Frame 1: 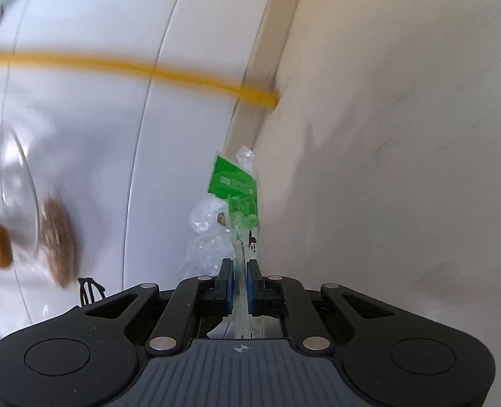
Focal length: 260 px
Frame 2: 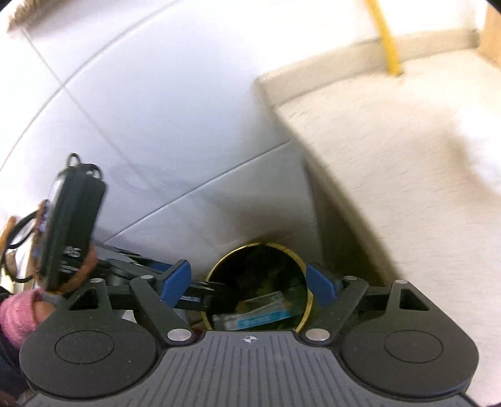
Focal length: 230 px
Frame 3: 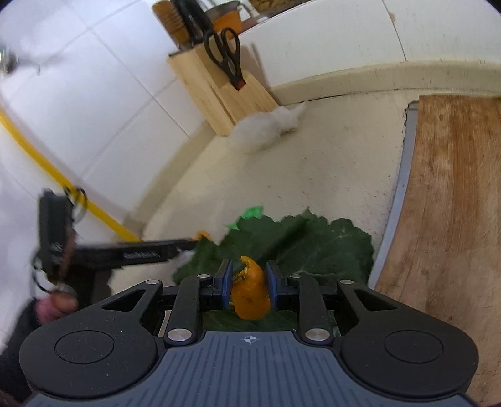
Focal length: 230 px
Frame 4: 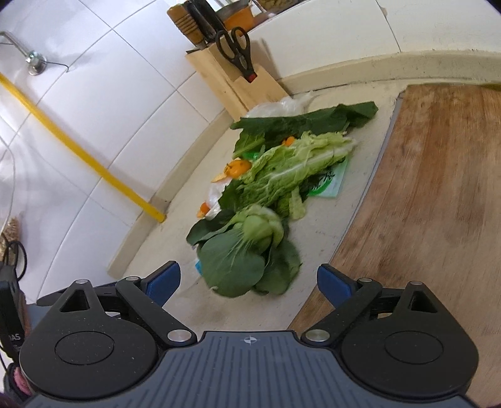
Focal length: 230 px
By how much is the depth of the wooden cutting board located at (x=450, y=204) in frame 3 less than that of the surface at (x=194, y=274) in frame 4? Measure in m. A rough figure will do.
0.19 m

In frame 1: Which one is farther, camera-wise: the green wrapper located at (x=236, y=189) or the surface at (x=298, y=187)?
the surface at (x=298, y=187)

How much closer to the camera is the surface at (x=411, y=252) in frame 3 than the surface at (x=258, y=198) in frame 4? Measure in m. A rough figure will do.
0.15 m

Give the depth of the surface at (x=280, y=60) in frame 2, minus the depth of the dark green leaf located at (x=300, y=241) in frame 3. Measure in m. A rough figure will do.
0.06 m

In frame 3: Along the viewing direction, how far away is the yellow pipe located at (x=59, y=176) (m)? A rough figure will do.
0.33 m

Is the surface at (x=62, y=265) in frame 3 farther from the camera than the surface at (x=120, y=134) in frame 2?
no

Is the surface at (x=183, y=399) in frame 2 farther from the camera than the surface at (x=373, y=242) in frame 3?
no

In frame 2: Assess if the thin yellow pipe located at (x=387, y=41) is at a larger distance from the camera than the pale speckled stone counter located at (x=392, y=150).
yes

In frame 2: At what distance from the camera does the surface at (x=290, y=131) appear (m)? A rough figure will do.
0.27 m

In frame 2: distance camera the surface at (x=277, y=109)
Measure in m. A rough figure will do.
0.29 m

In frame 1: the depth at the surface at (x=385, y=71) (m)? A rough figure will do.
0.16 m

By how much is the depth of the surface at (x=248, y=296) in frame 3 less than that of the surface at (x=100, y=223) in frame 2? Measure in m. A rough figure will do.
0.23 m

